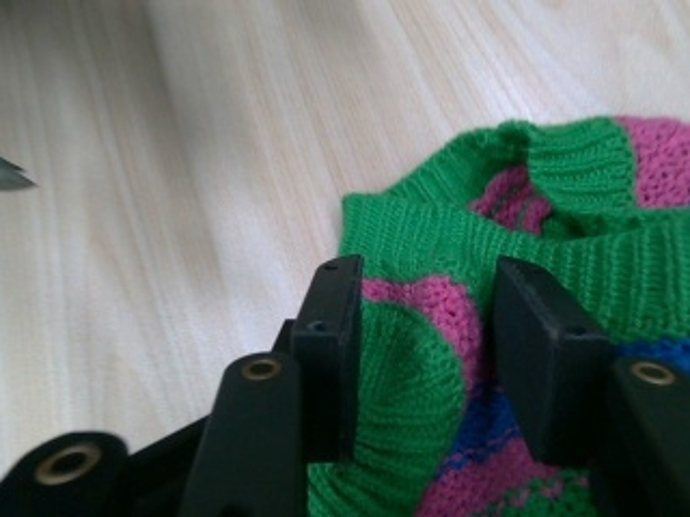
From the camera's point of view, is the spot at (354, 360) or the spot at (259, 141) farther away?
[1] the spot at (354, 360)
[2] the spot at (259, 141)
2
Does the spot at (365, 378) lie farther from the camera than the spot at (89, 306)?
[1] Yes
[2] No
2
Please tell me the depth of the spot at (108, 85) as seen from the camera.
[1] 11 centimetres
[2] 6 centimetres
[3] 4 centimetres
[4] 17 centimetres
4
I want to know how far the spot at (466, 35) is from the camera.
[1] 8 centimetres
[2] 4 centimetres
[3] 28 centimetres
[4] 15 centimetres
4
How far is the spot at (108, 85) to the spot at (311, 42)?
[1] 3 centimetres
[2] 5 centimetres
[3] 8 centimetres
3
